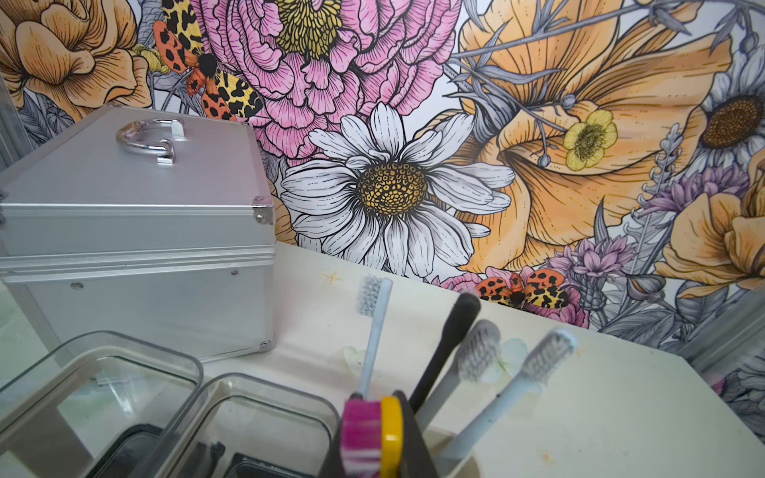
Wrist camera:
- lateral correction for the silver case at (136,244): left by 16.2 cm
- up-down alignment to the silver case, tool frame: up by 1.0 cm
- the silver case along-axis offset from the fingertips: 9.9 cm
